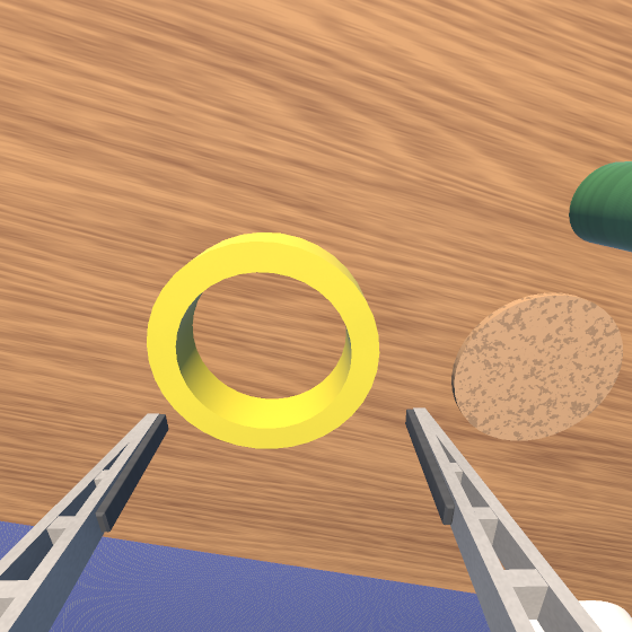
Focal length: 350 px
I need the actual distance from the point at [7, 47] to the coaster at [536, 366], not the on-screen one. Give it in meters. Roughly is fine. Format: JSON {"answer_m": 0.26}
State how much farther from the camera the point at [442, 568] is than the point at [7, 47]. Give it in meters. Roughly is fine. Format: JSON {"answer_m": 0.11}
how far past the point at [471, 119] is the coaster at [536, 366], depth-wise
Give it in meters. Roughly is fine. Format: JSON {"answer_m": 0.04}
Estimate depth: the point at [240, 613]. Give it in meters. Roughly is fine. Format: JSON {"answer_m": 1.42}
